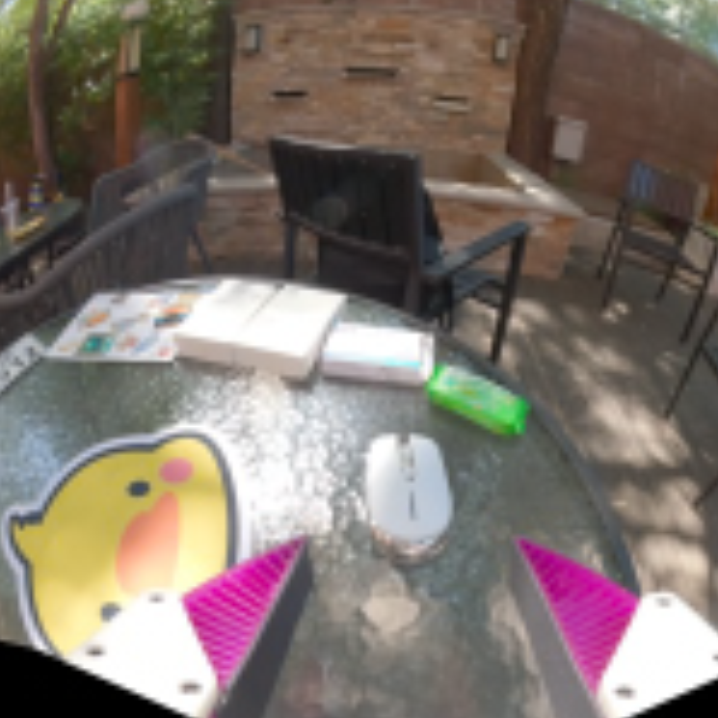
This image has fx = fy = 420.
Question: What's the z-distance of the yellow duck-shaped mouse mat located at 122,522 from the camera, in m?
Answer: About 0.261 m.

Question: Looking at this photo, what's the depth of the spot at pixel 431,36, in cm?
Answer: Roughly 287.4 cm from the viewpoint.

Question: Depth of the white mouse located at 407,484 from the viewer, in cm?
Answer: Roughly 27.7 cm from the viewpoint.

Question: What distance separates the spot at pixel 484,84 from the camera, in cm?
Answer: 310.3 cm.

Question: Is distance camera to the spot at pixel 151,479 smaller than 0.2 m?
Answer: Nope.

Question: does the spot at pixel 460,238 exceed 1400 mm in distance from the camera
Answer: Yep.

